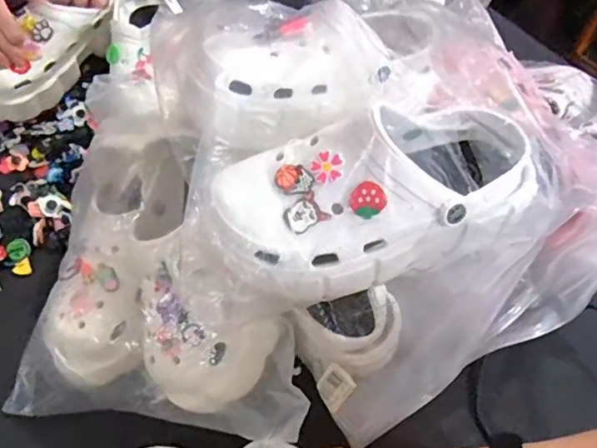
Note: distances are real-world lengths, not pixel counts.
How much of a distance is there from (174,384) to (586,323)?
42.7 cm

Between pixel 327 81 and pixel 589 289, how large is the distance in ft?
1.083

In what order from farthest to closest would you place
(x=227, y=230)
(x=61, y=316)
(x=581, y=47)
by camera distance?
(x=581, y=47)
(x=61, y=316)
(x=227, y=230)

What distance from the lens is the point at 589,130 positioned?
0.585 meters

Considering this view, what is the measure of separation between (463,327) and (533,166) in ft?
0.570

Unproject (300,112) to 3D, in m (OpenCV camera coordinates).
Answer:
(0.001, -0.095, 0.447)

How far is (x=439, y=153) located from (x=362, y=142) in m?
0.060

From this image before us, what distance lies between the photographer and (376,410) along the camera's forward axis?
1.622ft

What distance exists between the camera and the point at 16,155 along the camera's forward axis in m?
0.666

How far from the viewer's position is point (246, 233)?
14.45 inches

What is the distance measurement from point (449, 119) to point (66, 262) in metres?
0.387

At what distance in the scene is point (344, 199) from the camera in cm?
37.3

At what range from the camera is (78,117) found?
68.9 centimetres

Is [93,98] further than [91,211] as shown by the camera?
Yes

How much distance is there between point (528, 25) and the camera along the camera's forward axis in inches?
67.81

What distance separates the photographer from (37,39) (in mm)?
655

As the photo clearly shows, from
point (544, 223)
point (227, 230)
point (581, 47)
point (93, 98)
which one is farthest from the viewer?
point (581, 47)

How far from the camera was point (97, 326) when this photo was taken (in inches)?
18.85

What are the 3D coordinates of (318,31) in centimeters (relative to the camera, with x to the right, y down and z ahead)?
(1.7, -15.9, 43.3)

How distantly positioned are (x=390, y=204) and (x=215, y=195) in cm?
12.6

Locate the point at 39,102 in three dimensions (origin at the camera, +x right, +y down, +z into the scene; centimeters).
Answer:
(-32.6, -15.4, 66.1)

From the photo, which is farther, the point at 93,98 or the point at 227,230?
the point at 93,98

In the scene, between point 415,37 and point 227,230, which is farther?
point 415,37
